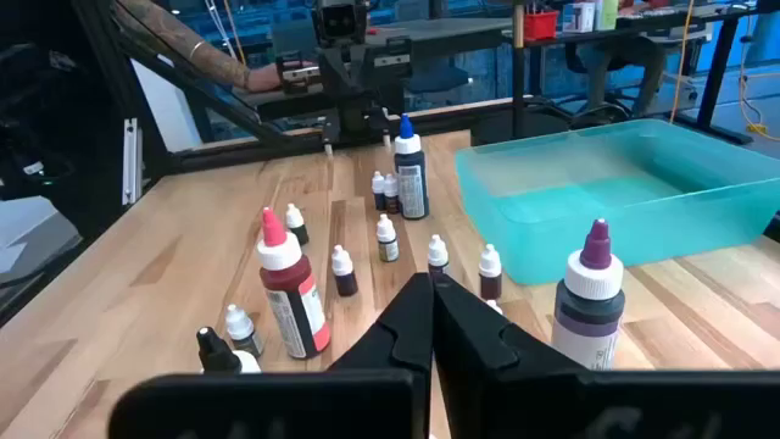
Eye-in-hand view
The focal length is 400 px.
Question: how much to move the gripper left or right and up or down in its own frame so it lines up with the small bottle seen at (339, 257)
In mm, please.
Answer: left by 61 mm; down by 97 mm

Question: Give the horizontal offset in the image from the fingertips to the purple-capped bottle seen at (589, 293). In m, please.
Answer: right by 0.089 m

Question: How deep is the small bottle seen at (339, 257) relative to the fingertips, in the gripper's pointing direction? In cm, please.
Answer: 21.7 cm

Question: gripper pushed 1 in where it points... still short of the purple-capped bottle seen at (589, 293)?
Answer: yes

